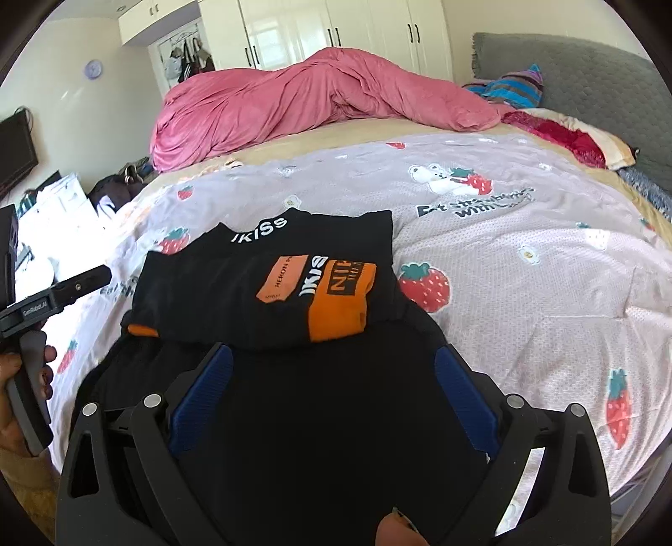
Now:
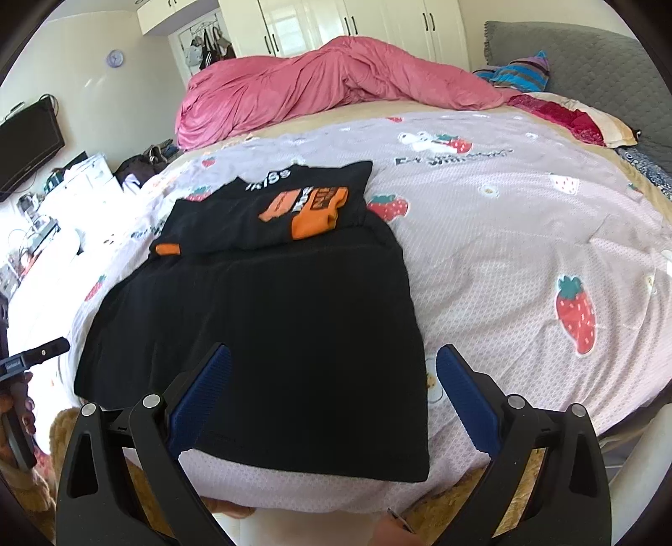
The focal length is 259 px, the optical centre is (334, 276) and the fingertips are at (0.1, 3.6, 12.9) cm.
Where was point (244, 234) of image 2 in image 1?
[240, 324]
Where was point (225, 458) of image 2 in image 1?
out of view
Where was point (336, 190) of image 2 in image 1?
[361, 267]
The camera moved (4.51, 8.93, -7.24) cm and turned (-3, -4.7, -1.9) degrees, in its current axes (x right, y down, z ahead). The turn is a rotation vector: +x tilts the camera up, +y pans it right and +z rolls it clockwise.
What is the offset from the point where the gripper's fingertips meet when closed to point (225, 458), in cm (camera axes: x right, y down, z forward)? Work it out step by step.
In image 1: out of view, so can't triangulate
Estimated depth ≈ 15.0 cm
Right of the camera ≈ -8.5 cm
Down from the camera ≈ 14.2 cm
Offset = (right, down, depth) - fingertips = (-8.5, 14.2, 15.0) - (0.1, 3.6, 12.9) = (-8.6, 10.6, 2.1) cm
Between the fingers? no
